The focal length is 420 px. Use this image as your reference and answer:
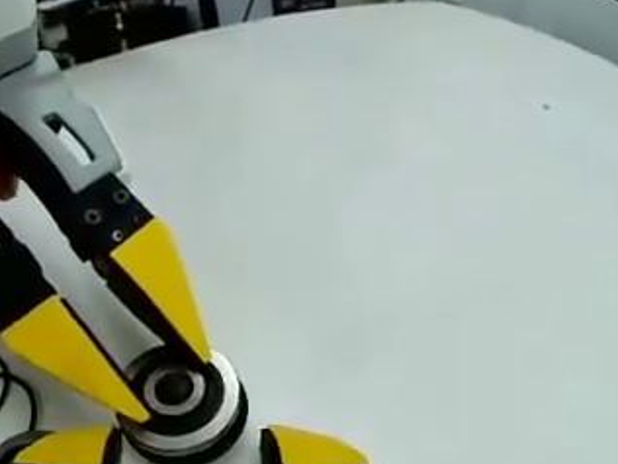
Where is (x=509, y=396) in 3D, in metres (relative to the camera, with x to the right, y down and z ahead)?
(0.085, 0.063, 0.144)

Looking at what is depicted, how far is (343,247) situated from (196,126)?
17.3cm

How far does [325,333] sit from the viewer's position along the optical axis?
0.166m

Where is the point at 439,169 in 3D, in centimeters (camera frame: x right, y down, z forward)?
(9.0, -4.1, 27.0)

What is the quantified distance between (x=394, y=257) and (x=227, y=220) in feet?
0.294

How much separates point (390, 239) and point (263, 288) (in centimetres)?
7.2

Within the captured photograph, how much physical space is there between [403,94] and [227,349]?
0.308 metres

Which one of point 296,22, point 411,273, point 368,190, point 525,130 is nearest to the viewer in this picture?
point 411,273

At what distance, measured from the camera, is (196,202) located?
23.0cm

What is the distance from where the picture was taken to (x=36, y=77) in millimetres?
120

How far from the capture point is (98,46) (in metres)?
3.141

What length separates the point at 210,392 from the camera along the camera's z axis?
122 millimetres

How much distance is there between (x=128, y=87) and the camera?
1.293 feet

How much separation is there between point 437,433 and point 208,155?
0.722 feet

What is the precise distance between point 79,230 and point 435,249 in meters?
0.167

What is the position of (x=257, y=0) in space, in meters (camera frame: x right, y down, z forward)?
(-0.198, -1.173, 1.869)

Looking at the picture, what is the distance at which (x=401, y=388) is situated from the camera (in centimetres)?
14.7

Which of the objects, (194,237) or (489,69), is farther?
(489,69)

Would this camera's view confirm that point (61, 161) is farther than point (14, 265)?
Yes

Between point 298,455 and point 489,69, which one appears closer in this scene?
point 298,455

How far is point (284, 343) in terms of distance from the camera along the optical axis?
0.527ft

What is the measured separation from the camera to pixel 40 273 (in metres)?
0.101

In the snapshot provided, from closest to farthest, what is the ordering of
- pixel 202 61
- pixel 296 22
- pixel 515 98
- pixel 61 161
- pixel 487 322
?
pixel 61 161, pixel 487 322, pixel 515 98, pixel 202 61, pixel 296 22
